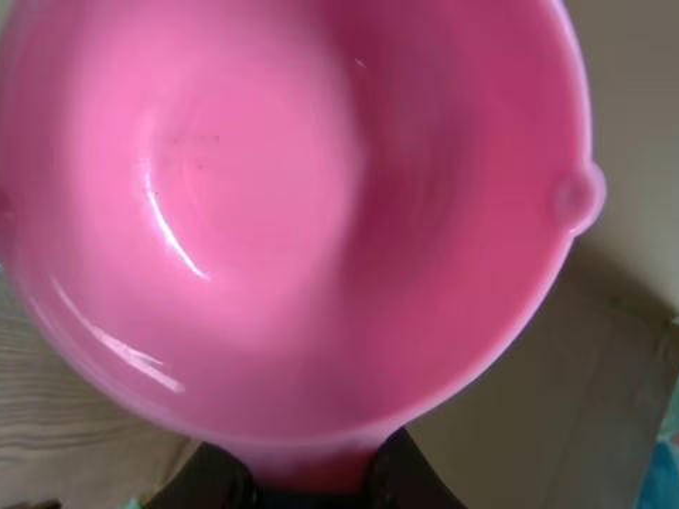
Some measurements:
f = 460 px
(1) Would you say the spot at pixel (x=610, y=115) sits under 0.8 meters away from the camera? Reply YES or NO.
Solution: YES
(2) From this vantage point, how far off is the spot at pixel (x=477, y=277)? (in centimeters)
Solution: 7.9 centimeters
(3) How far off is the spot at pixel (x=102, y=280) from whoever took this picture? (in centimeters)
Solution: 7.4 centimeters
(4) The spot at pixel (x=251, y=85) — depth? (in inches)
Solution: 3.2 inches
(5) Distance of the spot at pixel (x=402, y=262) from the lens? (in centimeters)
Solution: 8.6 centimeters
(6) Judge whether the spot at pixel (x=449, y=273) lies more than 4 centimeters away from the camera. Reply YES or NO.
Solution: YES
